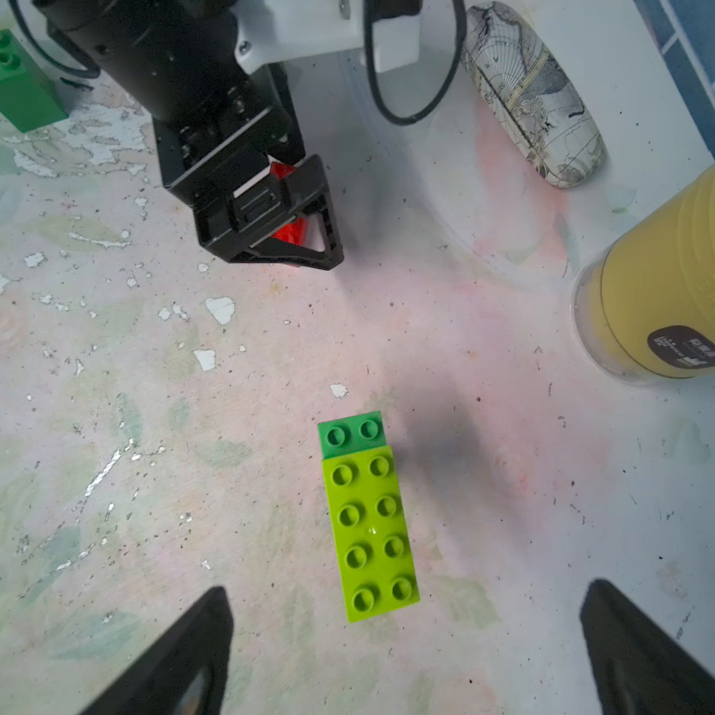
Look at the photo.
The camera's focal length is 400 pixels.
**Along the approach direction, how far must the gripper still advance to reach the yellow cup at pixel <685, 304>? Tell me briefly.**
15.6cm.

**Is the separation between the green brick at pixel <9, 78> and the tool tip below 20cm? (yes/no)**
No.

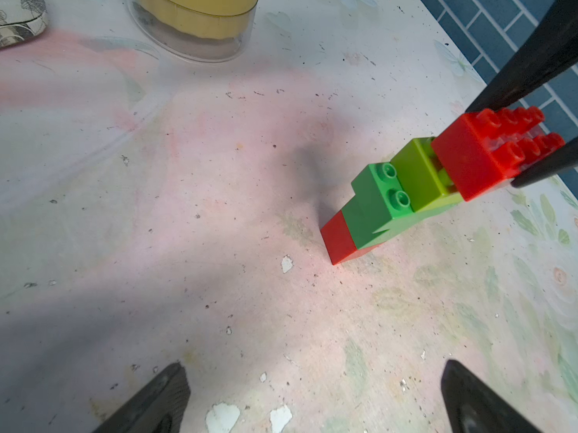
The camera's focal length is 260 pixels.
**Along the approach direction, how far must the gripper still advance to reach the lego at pixel <485, 147>? Tell me briefly.**
3.7cm.

